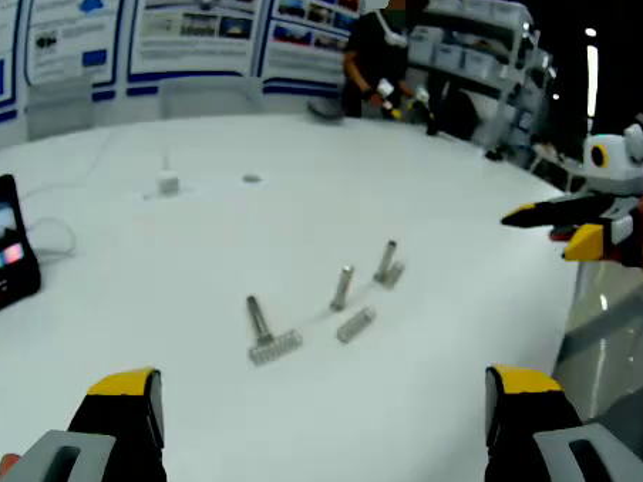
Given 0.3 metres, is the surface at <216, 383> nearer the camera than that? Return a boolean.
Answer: true
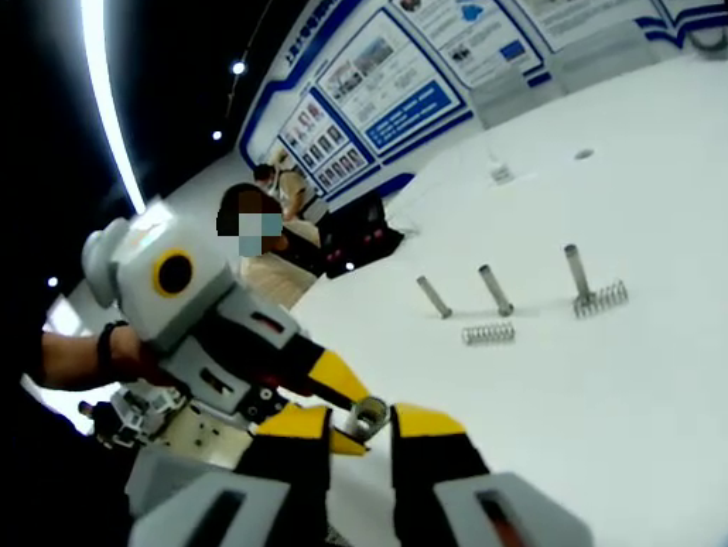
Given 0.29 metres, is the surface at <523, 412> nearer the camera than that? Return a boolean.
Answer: true
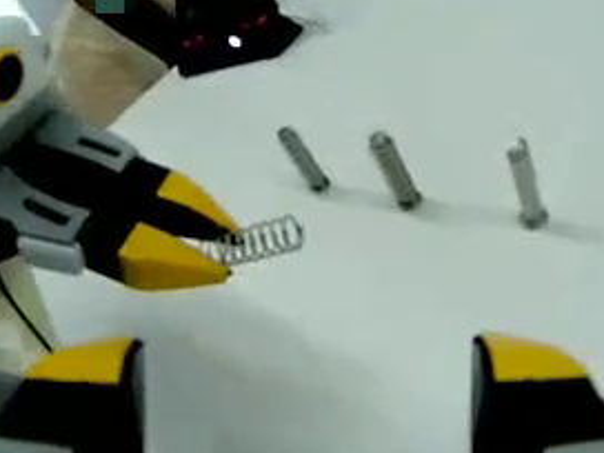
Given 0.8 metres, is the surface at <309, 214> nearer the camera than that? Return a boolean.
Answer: true
